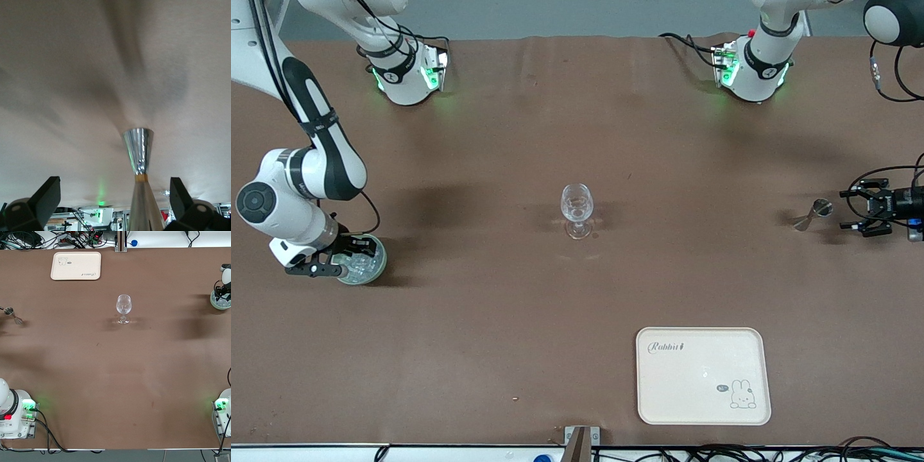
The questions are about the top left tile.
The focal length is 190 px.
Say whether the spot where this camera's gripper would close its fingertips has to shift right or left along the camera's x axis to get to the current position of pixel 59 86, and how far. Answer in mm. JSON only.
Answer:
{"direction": "left", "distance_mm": 43}

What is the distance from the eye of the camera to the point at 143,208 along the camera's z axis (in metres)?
0.18

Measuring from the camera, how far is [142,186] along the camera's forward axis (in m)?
0.19

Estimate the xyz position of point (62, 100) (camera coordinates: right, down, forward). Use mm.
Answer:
(-45, -12, 161)

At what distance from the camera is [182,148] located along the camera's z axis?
0.913 ft

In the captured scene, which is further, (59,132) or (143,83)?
(59,132)

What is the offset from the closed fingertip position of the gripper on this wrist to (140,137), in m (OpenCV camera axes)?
(0.029, -0.039, 0.050)

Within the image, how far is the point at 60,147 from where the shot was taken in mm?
256

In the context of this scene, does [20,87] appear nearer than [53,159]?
Yes

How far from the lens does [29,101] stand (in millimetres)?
162

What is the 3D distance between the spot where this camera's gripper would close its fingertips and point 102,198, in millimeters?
697

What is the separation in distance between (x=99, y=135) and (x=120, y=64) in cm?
11.9

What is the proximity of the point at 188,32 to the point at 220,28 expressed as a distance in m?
0.02

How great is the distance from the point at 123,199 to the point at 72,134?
766 millimetres

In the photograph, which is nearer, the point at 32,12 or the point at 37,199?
the point at 32,12

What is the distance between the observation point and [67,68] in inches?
5.07

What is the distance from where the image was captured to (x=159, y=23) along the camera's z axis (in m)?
0.10

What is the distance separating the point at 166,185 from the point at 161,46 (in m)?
0.54

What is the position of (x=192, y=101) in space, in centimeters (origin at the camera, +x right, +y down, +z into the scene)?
(7.1, -1.3, 16.8)

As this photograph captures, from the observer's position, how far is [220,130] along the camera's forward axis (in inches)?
8.82

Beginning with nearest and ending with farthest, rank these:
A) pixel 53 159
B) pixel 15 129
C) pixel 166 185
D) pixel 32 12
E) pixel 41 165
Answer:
pixel 32 12 < pixel 15 129 < pixel 53 159 < pixel 41 165 < pixel 166 185

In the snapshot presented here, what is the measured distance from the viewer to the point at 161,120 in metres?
0.20

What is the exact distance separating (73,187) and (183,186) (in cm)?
45.9

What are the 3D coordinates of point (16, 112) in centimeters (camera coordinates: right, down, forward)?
(-9.1, -0.2, 17.7)

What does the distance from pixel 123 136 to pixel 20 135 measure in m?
0.12

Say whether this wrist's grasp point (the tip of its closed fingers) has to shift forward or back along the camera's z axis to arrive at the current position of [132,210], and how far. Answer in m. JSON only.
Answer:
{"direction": "forward", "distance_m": 0.020}

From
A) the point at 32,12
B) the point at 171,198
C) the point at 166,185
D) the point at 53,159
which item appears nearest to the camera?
the point at 32,12
